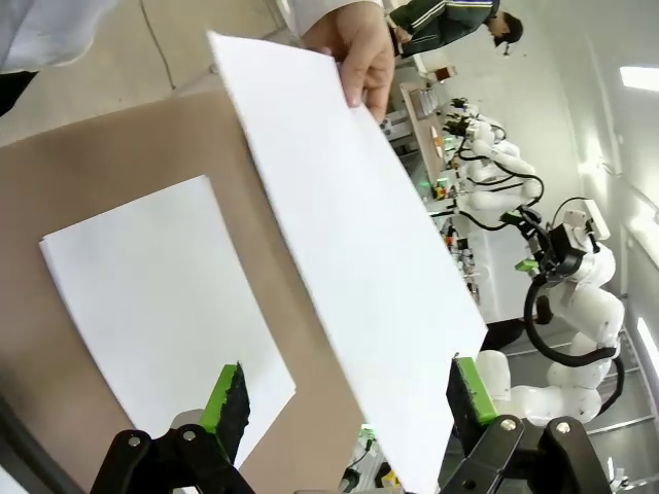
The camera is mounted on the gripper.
Tell me if the point at (560, 147) is beyond 800 centimeters from the camera. (yes/no)
No
What's the as-the-crow-flies distance from the point at (466, 174) to the point at (593, 23) (centimetres)? Number only.
250
How far back is the point at (466, 174) relative to the point at (483, 291), as seen by the camera (centimetres)? Number only.
38
From the camera, how far is the point at (431, 101) (centimetres)? Number only.
235
How far from the point at (483, 291) is the point at (431, 101) (centimetres)? Number only.
135
Estimate the camera's range to the point at (585, 383). Use centimetres. Number only.
82
From this vantage point, how far off is the point at (593, 23) (centimetres)? Number only.
260
